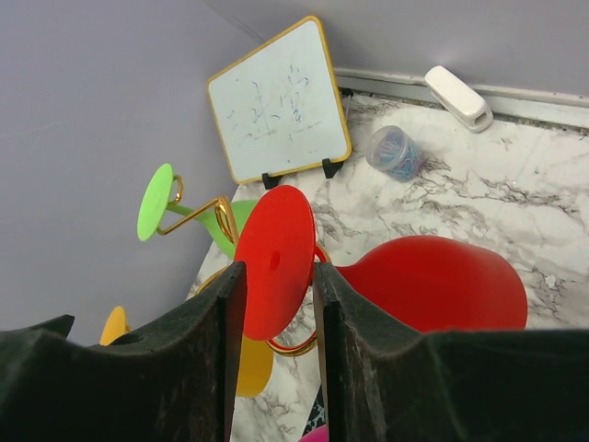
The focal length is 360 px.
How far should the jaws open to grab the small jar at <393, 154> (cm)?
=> 7.4 cm
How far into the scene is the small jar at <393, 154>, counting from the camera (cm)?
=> 45.1 cm
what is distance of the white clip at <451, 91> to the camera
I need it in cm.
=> 43.5 cm
